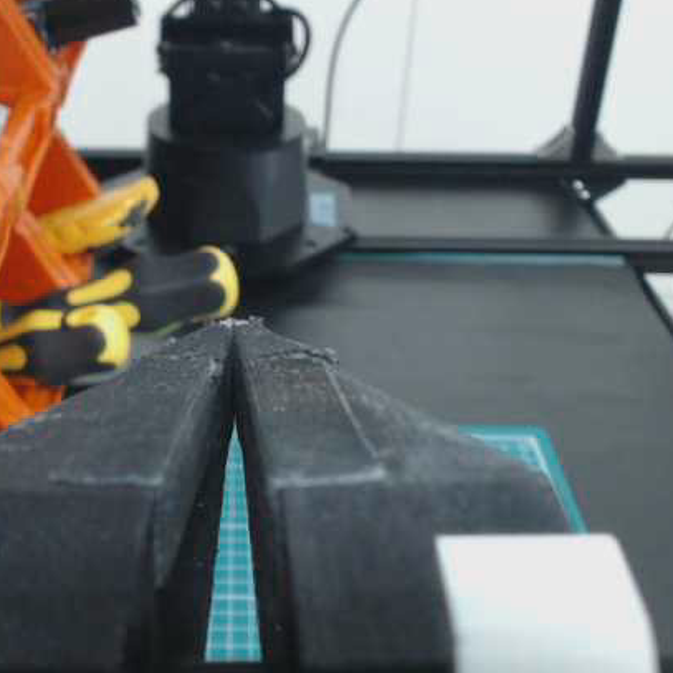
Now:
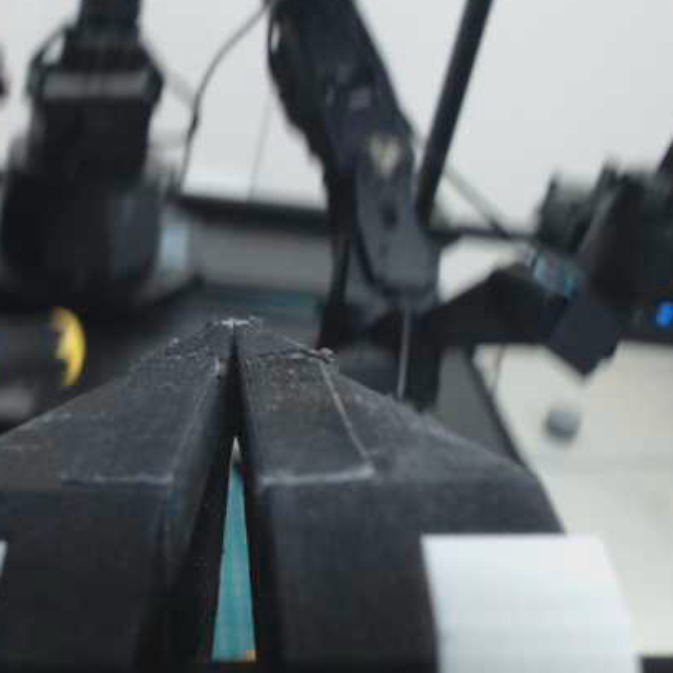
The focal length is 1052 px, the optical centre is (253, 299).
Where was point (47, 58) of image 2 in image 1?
[176, 15]
